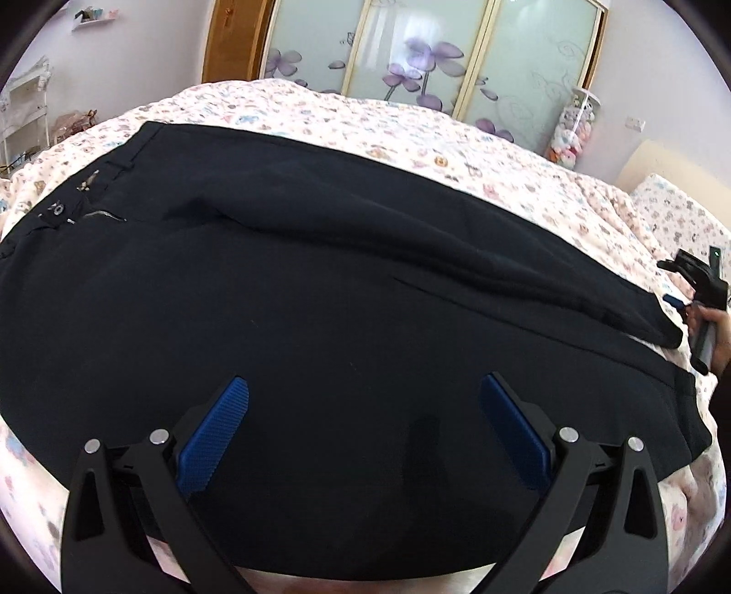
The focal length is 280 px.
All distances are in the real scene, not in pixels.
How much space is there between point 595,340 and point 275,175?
315 mm

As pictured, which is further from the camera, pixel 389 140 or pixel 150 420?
pixel 389 140

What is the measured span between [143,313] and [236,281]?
58 millimetres

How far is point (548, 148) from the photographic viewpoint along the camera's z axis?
1538mm

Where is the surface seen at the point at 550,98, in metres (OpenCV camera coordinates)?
(1.411, -1.528, 1.364)

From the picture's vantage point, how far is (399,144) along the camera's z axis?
45.5cm

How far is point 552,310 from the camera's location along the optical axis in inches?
8.20

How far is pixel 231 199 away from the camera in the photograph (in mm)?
171

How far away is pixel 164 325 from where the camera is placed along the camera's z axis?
115 millimetres

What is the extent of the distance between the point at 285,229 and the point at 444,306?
11.9 cm

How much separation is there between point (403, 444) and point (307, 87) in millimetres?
2370

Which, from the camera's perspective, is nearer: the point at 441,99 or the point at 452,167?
the point at 452,167

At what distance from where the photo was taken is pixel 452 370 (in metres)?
0.145

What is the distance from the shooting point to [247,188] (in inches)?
6.99

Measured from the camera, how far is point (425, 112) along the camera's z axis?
38.30 inches

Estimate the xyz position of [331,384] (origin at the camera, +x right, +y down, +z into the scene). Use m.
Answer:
(-0.016, 0.040, 0.126)
